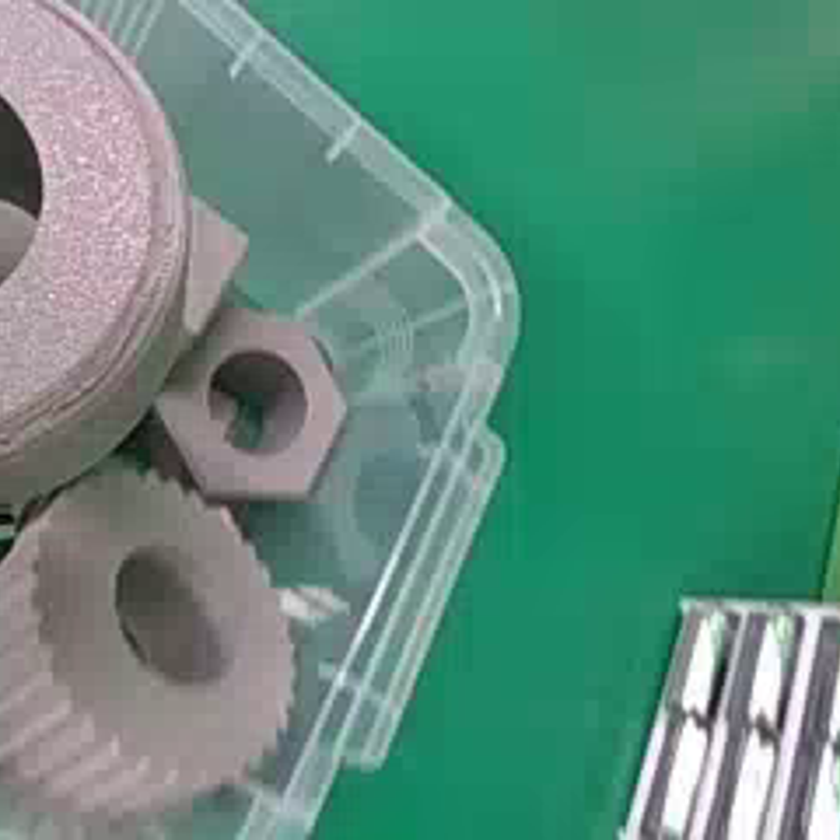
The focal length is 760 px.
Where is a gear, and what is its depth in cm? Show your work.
Location: (120, 645)
Endpoints: (32, 521), (211, 789)
Size in pixels = √((211 - 32)² + (789 - 521)²) = 322 px
Physical size ≈ 9.5 cm
Depth = focal length · physical size / size in pixels = 760 · 9.5 / 322 = 22.4 cm
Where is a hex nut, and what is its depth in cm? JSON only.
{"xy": [260, 365], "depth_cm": 36.8}
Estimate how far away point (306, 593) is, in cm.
30.7
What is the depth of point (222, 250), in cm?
30.2
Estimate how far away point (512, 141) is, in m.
0.550
